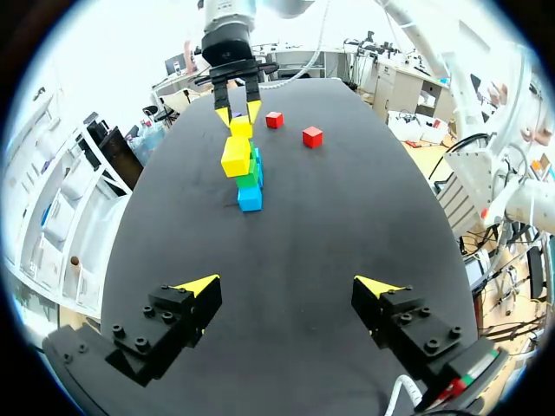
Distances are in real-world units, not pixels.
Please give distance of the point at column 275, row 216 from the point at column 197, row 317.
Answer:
About 214 mm
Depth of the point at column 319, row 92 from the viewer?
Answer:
About 549 mm
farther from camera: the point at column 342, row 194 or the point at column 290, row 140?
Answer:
The point at column 290, row 140
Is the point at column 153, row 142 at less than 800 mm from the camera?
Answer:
No
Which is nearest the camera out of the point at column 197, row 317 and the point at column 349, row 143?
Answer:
The point at column 197, row 317
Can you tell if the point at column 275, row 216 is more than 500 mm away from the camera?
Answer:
No
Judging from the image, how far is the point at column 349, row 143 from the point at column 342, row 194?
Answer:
About 151 mm
